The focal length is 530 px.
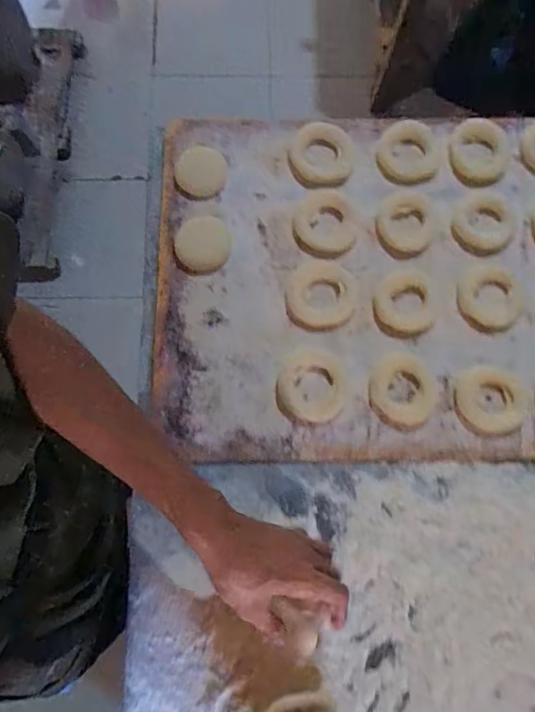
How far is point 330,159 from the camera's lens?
647mm

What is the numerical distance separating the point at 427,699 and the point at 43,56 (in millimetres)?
2139

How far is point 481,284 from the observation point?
1.978 feet

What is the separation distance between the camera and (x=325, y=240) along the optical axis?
62.0 centimetres

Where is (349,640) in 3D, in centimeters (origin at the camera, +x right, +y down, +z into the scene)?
(8.1, 27.9, 51.6)

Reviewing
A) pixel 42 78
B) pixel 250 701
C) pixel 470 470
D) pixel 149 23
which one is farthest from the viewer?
pixel 149 23

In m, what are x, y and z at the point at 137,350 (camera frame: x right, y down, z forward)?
(-0.147, -0.007, 0.597)

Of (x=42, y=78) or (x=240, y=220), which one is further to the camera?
(x=42, y=78)

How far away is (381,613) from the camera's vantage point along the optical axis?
521mm

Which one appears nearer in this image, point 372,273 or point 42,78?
point 372,273

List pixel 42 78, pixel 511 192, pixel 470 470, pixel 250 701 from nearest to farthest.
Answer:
pixel 250 701 < pixel 470 470 < pixel 511 192 < pixel 42 78

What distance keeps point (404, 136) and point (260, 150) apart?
0.178 metres

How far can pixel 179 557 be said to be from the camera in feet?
1.761

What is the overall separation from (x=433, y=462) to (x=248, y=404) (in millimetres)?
207

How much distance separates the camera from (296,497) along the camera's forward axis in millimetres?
551

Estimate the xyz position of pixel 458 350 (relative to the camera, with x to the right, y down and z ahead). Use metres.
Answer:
(0.211, -0.007, 0.583)

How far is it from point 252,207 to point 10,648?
19.63 inches

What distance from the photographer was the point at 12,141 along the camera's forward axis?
1648mm

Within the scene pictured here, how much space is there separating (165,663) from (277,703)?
4.41 inches

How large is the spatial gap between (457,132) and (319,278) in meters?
0.257

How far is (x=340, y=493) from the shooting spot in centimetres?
55.1

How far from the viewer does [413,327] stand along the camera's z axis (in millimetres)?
590

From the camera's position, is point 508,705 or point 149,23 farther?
point 149,23
